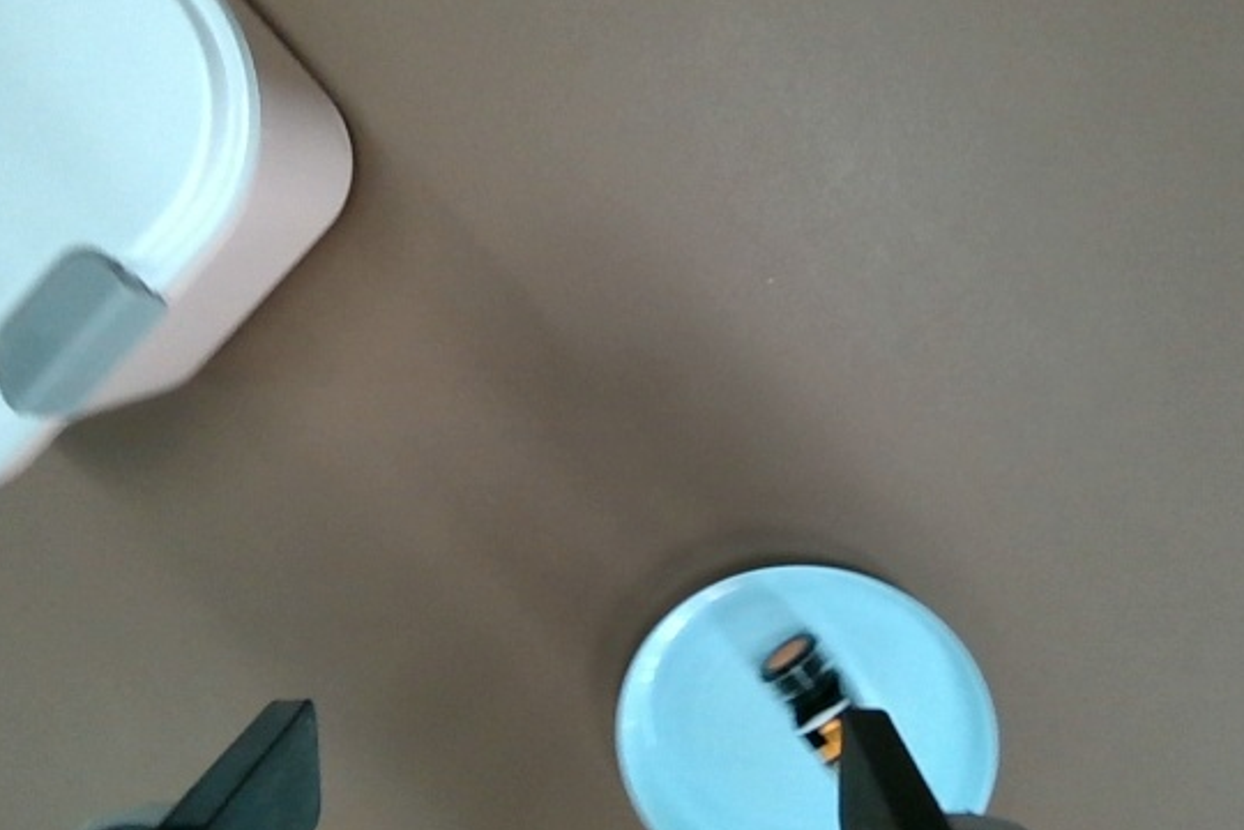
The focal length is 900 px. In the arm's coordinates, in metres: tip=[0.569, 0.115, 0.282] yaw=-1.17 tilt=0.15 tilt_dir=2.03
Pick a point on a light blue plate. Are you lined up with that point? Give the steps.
Light blue plate: pixel (729, 791)
Going straight down, the gripper lands at: (705, 452)
Gap right in the picture ~ 0.012 m
Gap up in the picture ~ -0.181 m
Picture right, in the arm's axes = (cos(yaw), sin(yaw)) = (cos(-1.17), sin(-1.17)) = (0.390, -0.921)
Picture up, in the arm's axes = (-sin(yaw), cos(yaw)) = (0.921, 0.390)
Move = gap right * picture right + gap up * picture up = 0.012 * (0.390, -0.921) + (-0.181) * (0.921, 0.390) = (-0.162, -0.082) m
New position = tip + move = (0.569, 0.115) + (-0.162, -0.082) = (0.407, 0.033) m
Length of the move = sqrt((-0.162)**2 + (-0.082)**2) = 0.182 m
Lined up (within 0.02 m)? 0.182 >= 0.02, so no
